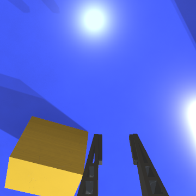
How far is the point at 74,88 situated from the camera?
0.222m

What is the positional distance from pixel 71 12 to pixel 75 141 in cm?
13.6

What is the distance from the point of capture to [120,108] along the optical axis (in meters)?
0.233

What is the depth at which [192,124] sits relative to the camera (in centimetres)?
24.1

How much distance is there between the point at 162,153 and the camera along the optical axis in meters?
0.267

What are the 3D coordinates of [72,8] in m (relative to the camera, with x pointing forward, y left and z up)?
(0.181, 0.023, 0.080)

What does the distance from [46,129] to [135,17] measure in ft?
0.498

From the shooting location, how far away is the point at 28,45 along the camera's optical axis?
7.88 inches

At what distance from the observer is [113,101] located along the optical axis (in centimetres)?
22.9

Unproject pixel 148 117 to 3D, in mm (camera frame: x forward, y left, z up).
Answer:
(238, -60, -23)

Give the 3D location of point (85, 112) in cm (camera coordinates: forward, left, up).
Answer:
(23.8, 1.5, -1.7)

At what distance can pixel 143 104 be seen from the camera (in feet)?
0.752

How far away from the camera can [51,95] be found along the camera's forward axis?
0.228 meters

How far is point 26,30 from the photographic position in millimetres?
193
